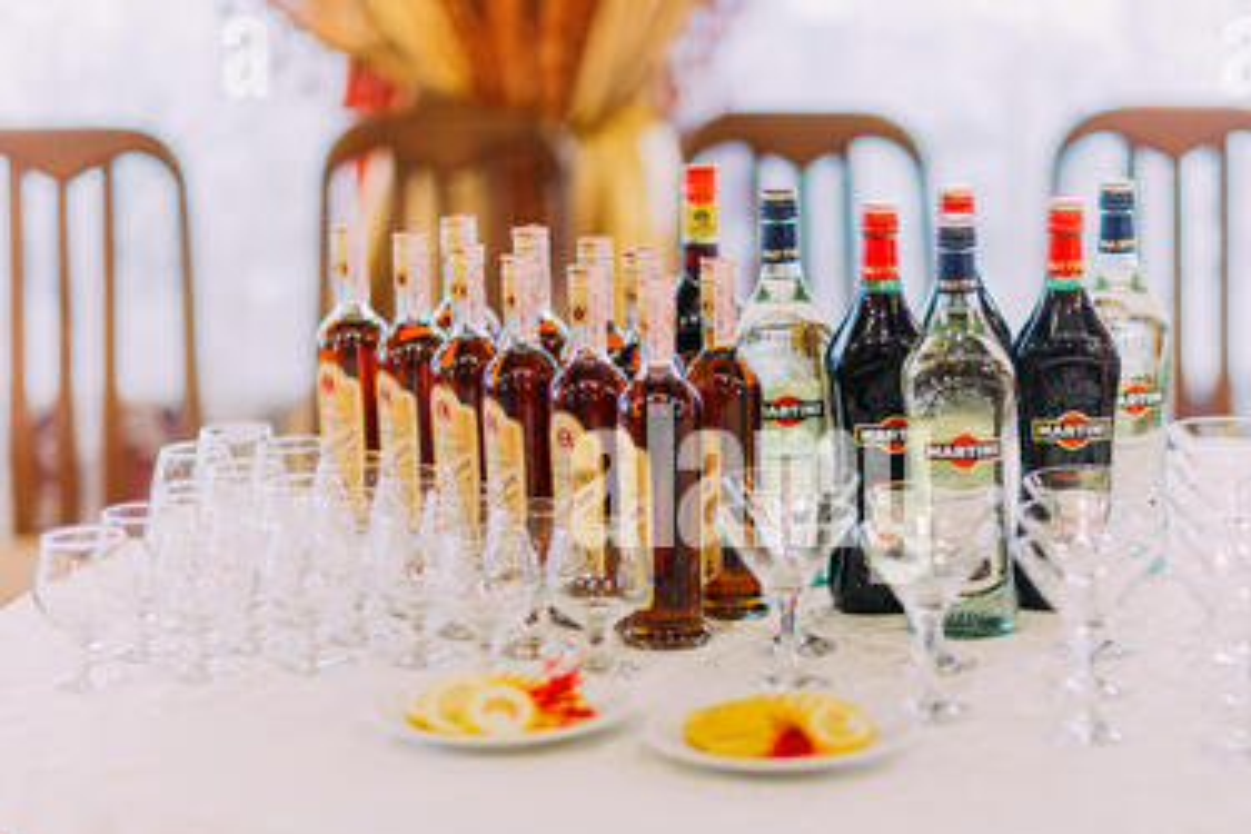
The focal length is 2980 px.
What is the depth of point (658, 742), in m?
2.01
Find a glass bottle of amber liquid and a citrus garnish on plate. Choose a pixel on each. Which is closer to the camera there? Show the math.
Glass bottle of amber liquid: pixel (665, 485), depth ≈ 223.6 cm
Citrus garnish on plate: pixel (782, 728), depth ≈ 200.2 cm
Depths: 200.2 < 223.6
Answer: citrus garnish on plate
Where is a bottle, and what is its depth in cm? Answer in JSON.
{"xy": [965, 422], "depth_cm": 227.5}
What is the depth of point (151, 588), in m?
2.21
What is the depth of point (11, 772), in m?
2.02
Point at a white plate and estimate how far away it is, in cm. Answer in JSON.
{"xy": [802, 765], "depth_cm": 196.3}
